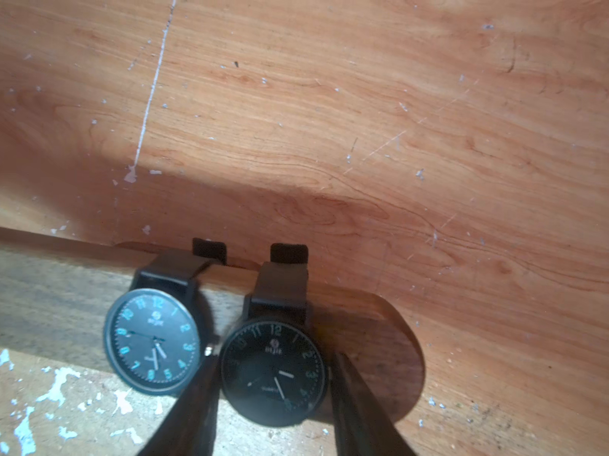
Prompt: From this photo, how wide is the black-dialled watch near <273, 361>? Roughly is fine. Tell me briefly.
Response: roughly 3 centimeters

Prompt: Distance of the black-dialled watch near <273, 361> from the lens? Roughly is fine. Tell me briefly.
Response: Estimated at 9 centimeters.

